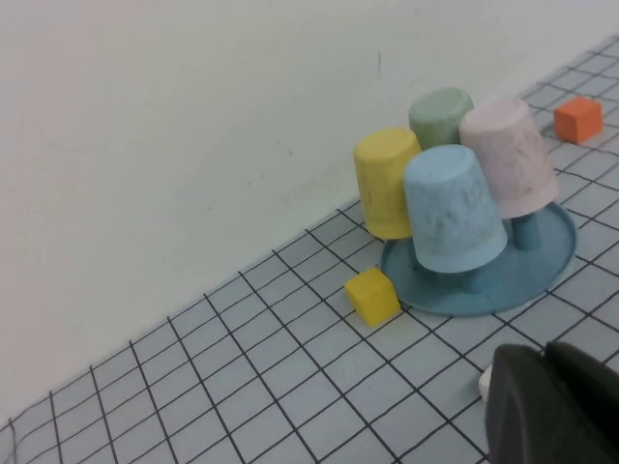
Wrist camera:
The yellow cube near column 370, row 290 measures 4.9 centimeters across.
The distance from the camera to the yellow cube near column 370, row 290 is 59.2 centimeters.
